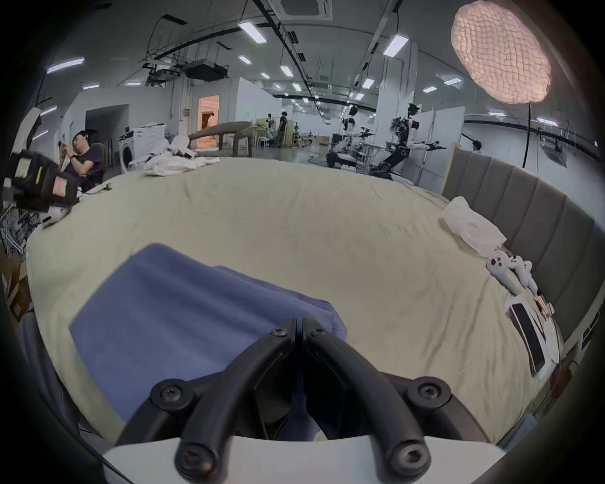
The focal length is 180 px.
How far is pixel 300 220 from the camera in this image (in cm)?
33.9

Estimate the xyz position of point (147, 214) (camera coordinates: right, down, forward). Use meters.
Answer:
(-0.344, -0.062, 0.295)

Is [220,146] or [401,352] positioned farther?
[220,146]

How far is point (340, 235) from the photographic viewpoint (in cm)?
31.1

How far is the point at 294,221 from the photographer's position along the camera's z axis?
0.331m

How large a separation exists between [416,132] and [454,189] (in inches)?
67.61

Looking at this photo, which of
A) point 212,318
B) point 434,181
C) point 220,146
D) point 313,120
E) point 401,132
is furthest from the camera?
point 313,120

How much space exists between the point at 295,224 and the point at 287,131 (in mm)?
7266

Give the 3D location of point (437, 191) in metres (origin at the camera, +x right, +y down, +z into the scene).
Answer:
(2.159, -0.821, 2.257)

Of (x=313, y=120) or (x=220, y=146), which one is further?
(x=313, y=120)

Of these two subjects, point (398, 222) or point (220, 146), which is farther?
point (220, 146)

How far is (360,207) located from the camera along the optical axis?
449mm

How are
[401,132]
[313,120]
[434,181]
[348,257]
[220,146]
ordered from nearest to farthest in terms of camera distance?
[348,257]
[220,146]
[401,132]
[434,181]
[313,120]

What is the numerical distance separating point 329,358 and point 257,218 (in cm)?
29.4

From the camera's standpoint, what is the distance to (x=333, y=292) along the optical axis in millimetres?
201

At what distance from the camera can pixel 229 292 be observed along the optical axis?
14.3 centimetres

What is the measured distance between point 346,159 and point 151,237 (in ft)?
13.188

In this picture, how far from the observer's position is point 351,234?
1.053ft

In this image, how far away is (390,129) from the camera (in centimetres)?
440.7

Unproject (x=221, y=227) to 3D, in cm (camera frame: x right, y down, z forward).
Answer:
(-13.8, -2.5, 28.4)

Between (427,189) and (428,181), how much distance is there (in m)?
0.157

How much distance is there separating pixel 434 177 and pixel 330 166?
2297 mm

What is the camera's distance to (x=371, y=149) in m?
3.622
